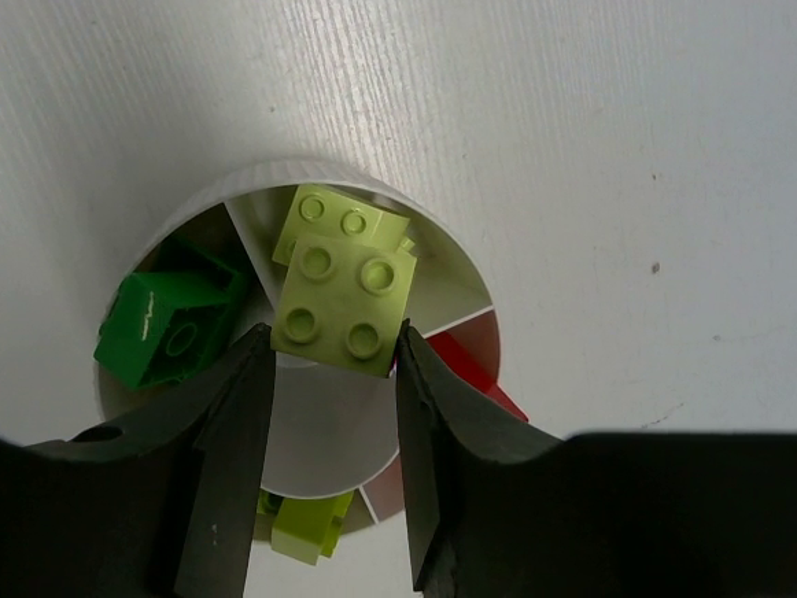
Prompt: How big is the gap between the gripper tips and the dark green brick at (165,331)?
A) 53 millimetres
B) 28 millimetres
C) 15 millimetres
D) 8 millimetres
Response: A) 53 millimetres

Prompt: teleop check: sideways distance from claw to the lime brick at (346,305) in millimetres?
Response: Right by 3 millimetres

